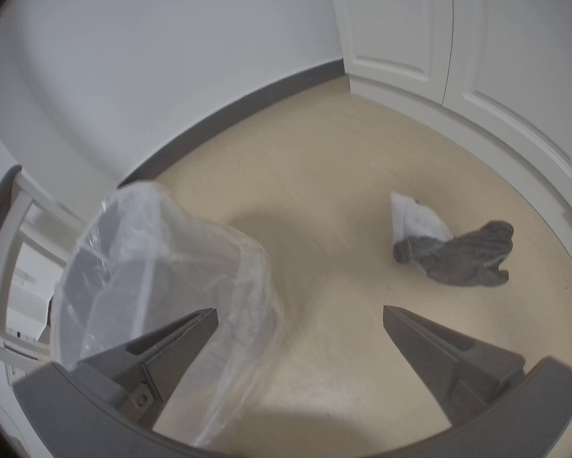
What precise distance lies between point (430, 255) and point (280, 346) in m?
0.262

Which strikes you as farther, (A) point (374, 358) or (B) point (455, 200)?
(B) point (455, 200)

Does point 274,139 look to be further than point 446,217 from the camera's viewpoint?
Yes

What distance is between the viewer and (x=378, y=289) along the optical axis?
257 mm

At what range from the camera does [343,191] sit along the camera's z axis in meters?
0.367

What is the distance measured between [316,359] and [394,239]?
0.719 feet

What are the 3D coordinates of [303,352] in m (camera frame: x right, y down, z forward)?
(0.024, 0.190, 0.246)

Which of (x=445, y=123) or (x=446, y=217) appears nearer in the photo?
(x=446, y=217)

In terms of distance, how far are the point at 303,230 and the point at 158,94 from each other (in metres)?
0.720

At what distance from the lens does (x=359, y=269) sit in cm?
28.2

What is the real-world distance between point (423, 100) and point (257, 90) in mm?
622

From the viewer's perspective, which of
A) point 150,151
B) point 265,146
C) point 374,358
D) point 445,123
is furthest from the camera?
point 150,151

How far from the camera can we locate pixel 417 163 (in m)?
0.344

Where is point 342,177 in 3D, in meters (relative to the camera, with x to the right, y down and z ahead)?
(0.129, -0.117, 0.387)

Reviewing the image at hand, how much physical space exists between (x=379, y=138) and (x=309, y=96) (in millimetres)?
443

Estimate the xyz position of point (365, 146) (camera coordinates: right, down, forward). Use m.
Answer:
(0.207, -0.213, 0.414)

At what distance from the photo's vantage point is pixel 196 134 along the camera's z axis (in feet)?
2.165

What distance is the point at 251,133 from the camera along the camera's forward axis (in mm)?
615

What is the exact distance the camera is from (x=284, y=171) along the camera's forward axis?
1.486 feet

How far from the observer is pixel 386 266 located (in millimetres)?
269

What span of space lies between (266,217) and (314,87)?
727 millimetres

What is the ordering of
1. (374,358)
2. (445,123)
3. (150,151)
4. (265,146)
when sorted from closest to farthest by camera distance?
(374,358), (445,123), (265,146), (150,151)

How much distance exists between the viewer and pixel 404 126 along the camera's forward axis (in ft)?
1.361
